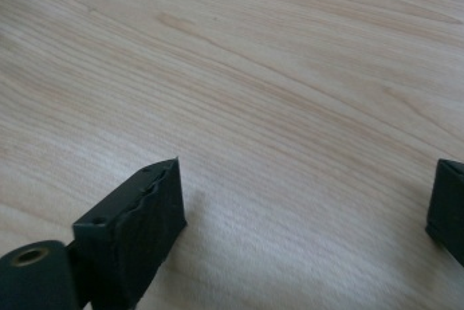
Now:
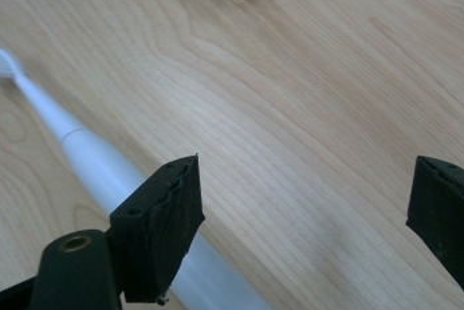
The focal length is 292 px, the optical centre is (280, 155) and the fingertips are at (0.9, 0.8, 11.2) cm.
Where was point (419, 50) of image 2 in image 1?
[233, 34]
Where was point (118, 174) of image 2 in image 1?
out of view
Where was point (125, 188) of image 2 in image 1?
out of view
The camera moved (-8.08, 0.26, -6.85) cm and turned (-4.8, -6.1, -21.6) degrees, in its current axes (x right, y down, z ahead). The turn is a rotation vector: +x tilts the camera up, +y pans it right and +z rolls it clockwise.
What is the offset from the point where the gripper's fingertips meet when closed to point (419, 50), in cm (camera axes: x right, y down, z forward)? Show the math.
Match in image 1: (233, 34)
Lens distortion: small
Corrected for the turn = (233, 34) rotated by (4.8, 6.1, 21.6) degrees = (317, 2)
Shift in x = 317 - 419 = -102 px
Pixels from centre = 317 - 280 = 37 px
Depth = (focal length * move right - pixels from centre * move ahead) / shift = (292 * (-8.08) - 37 * (-6.85)) / (-102) = (-2359.36 - (-253.45)) / (-102) = -2105.91 / (-102) = 20.6 cm
Right of the camera = (x - centre x) * depth / focal length = (419 - 280) * 20.6 / 292 = 9.8 cm
Down from the camera = (y - centre y) * depth / focal length = (50 - 155) * 20.6 / 292 = -7.4 cm
Offset = (right, down, depth) - fingertips = (9.8, -7.4, 20.6) - (0.9, 0.8, 11.2) = (8.9, -8.2, 9.4) cm
Between the fingers? no
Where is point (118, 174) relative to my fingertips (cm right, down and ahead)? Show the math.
Match in image 1: out of view, so can't triangulate
Estimated depth ~ 14.3 cm
Right of the camera = (x - centre x) * depth / focal length = (118 - 280) * 14.3 / 292 = -7.9 cm
Down from the camera = (y - centre y) * depth / focal length = (174 - 155) * 14.3 / 292 = 0.9 cm
Offset = (right, down, depth) - fingertips = (-7.9, 0.9, 14.3) - (0.9, 0.8, 11.2) = (-8.8, 0.1, 3.1) cm
Between the fingers? no
